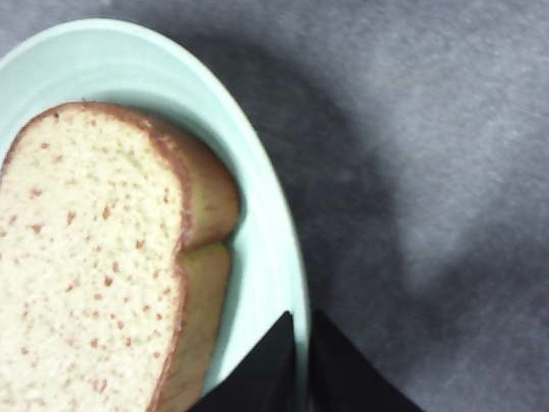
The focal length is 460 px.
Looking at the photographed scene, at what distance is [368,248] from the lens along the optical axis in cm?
13.4

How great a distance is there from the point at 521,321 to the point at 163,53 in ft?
0.417

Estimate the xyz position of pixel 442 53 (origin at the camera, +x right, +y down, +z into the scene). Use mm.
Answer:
(49, -44, 131)

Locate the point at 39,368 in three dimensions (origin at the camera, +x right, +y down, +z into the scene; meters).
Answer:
(-0.088, 0.061, 0.176)

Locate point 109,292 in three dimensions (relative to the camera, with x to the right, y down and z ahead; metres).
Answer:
(-0.054, 0.029, 0.154)

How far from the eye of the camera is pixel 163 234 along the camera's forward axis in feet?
0.467

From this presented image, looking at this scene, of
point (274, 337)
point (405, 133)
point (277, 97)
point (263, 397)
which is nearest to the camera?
point (263, 397)

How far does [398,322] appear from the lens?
12.8cm

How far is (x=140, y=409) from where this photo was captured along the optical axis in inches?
5.65

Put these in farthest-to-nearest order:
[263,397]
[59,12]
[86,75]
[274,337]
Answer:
1. [59,12]
2. [86,75]
3. [274,337]
4. [263,397]

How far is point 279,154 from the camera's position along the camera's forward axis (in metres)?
0.152

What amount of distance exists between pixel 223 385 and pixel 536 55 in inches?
4.45

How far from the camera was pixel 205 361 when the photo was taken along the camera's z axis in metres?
0.153

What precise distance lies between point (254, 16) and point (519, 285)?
12.2cm

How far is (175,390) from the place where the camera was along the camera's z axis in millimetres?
143

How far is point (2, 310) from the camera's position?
0.616ft

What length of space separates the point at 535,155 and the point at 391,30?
0.056 m

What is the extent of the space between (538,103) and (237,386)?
0.103 meters

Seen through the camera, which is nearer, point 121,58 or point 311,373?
point 311,373

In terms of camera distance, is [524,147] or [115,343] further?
[115,343]

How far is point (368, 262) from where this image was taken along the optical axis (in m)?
0.134
